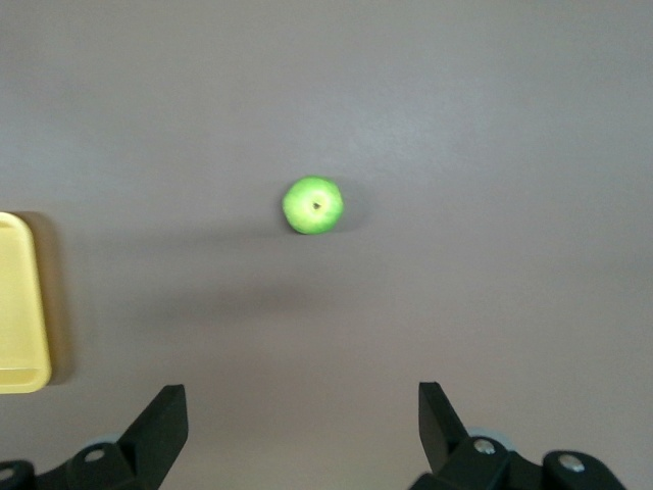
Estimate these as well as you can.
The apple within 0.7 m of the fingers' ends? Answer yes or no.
yes
